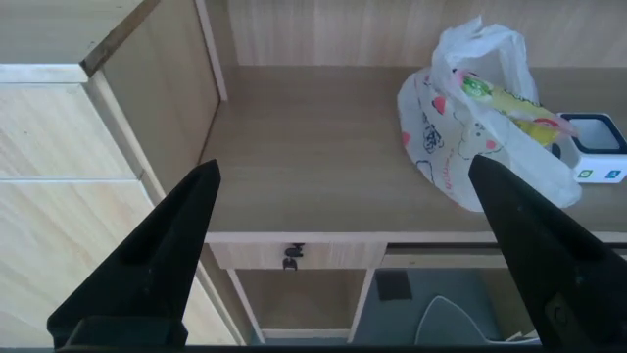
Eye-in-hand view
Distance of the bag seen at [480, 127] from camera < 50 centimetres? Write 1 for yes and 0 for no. 1
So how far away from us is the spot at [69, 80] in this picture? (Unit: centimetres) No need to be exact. Looking through the camera, the spot at [69, 80] is about 27 centimetres away.
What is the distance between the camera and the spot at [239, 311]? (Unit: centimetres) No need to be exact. From the lens, the spot at [239, 311] is about 76 centimetres away.
